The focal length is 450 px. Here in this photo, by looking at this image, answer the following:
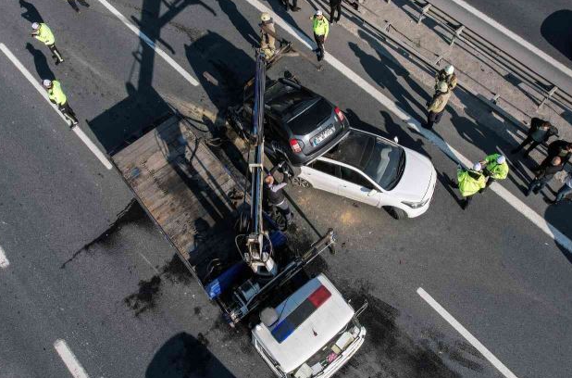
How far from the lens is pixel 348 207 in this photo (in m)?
12.6

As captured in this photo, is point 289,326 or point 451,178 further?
point 451,178

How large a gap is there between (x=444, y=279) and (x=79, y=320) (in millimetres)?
9478

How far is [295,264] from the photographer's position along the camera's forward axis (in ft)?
35.1

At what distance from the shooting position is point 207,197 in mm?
11555

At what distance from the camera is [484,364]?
1082 centimetres

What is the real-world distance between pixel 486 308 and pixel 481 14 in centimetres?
998

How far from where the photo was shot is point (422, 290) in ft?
38.1

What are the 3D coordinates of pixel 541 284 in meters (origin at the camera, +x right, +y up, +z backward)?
(6.63, -2.47, -11.49)

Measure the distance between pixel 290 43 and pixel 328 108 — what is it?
4065 millimetres

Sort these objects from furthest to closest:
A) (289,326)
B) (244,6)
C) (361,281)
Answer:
(244,6) → (361,281) → (289,326)

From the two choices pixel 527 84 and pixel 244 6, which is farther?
pixel 244 6

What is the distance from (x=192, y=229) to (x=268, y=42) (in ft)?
20.1

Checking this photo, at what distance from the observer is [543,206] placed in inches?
485

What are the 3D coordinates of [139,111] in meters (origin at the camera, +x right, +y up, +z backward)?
(-4.64, 2.46, -14.28)

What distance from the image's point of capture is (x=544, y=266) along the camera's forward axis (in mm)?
11665

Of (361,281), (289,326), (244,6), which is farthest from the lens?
(244,6)

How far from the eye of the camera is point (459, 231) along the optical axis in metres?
12.2

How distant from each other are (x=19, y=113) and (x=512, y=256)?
50.3ft

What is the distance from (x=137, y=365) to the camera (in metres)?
11.3

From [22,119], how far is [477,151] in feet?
46.4

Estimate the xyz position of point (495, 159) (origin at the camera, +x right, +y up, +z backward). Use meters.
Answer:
(5.32, 0.74, -11.15)

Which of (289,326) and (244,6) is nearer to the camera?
(289,326)
